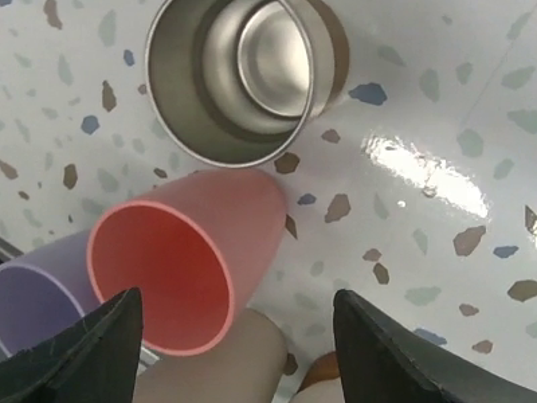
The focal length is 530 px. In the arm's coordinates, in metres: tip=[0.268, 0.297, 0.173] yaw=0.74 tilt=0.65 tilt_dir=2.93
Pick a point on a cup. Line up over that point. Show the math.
Cup: at (208, 218)
Going straight down, the gripper lands at: (362, 174)
Gap right in the image ≈ -0.047 m
Gap up in the image ≈ -0.004 m
Image right, in the arm's axes = (cos(yaw), sin(yaw)) = (cos(0.74), sin(0.74)) = (0.738, 0.674)
Image up, in the arm's axes = (-sin(yaw), cos(yaw)) = (-0.674, 0.738)
Move = gap right · image right + gap up · image up = -0.047 · (0.738, 0.674) + (-0.004) · (-0.674, 0.738) = (-0.032, -0.035) m
Target = tip + move = (0.268, 0.297) + (-0.032, -0.035) = (0.236, 0.262) m
Distance to move = √((-0.032)² + (-0.035)²) = 0.047 m
Lined up before moving (within 0.02 m)? 0.047 ≥ 0.02, so no
